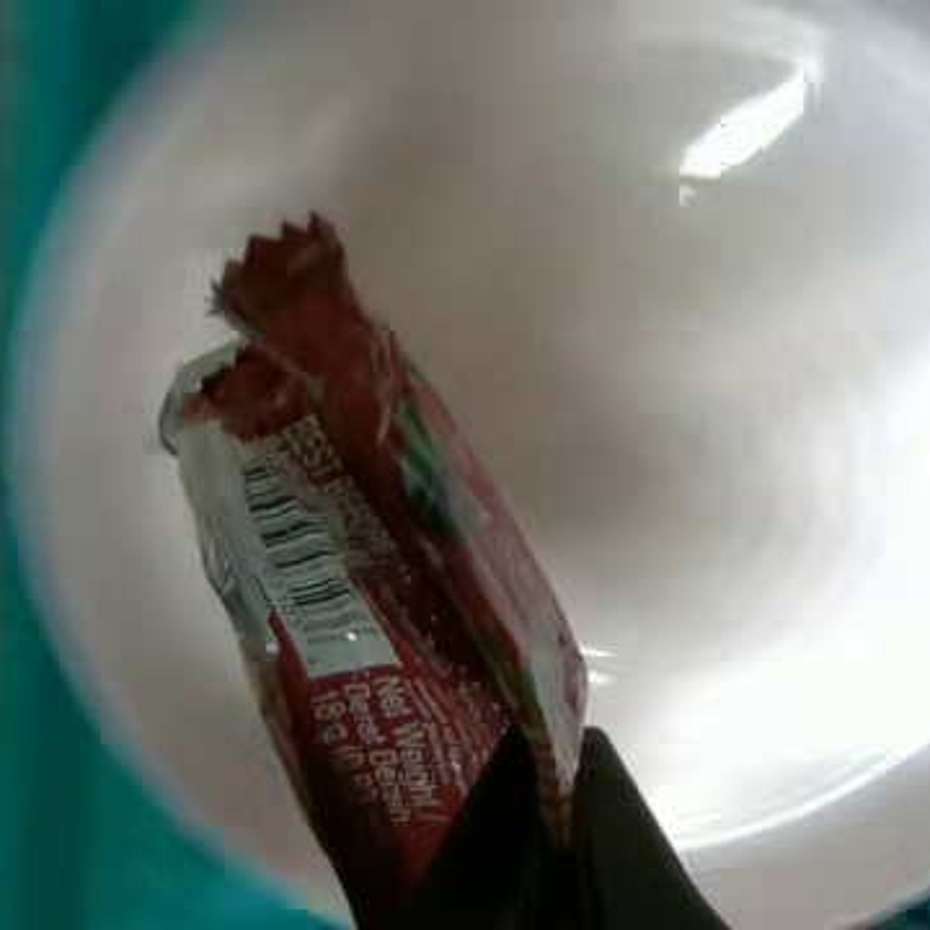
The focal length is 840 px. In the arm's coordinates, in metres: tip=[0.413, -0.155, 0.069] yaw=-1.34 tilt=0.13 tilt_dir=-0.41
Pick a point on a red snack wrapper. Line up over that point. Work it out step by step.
Red snack wrapper: at (409, 647)
Where the gripper would land: (525, 530)
Offset right in the picture ~ -0.015 m
Offset up in the picture ~ 0.014 m (measured in the arm's xy plane; from this camera angle, the point appears below the landing spot)
Picture right, in the arm's axes = (cos(yaw), sin(yaw)) = (cos(-1.34), sin(-1.34)) = (0.229, -0.973)
Picture up, in the arm's axes = (-sin(yaw), cos(yaw)) = (0.973, 0.229)
Move = offset right * picture right + offset up * picture up = -0.015 * (0.229, -0.973) + 0.014 * (0.973, 0.229) = (0.010, 0.018) m
Target = tip + move = (0.413, -0.155) + (0.010, 0.018) = (0.423, -0.137) m
Distance to move = sqrt(0.010**2 + 0.018**2) = 0.021 m
Already lined up (within 0.02 m)? 0.021 >= 0.02, so no
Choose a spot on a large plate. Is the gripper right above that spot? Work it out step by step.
Large plate: at (799, 267)
Where the gripper would land: (525, 530)
Offset right in the picture ~ 0.045 m
Offset up in the picture ~ 0.048 m
Picture right, in the arm's axes = (cos(yaw), sin(yaw)) = (cos(-1.34), sin(-1.34)) = (0.229, -0.973)
Picture up, in the arm's axes = (-sin(yaw), cos(yaw)) = (0.973, 0.229)
Move = offset right * picture right + offset up * picture up = 0.045 * (0.229, -0.973) + 0.048 * (0.973, 0.229) = (0.057, -0.033) m
Target = tip + move = (0.413, -0.155) + (0.057, -0.033) = (0.470, -0.188) m
Distance to move = sqrt(0.057**2 + (-0.033)**2) = 0.066 m
Lined up (within 0.02 m)? 0.066 >= 0.02, so no
